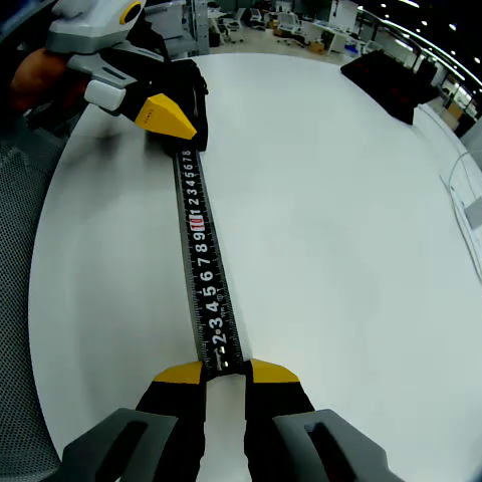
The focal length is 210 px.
Prompt: Tell me the width of the tape measure located at column 214, row 320 in the real world. Report lengths in inches.
Response: 0.9 inches

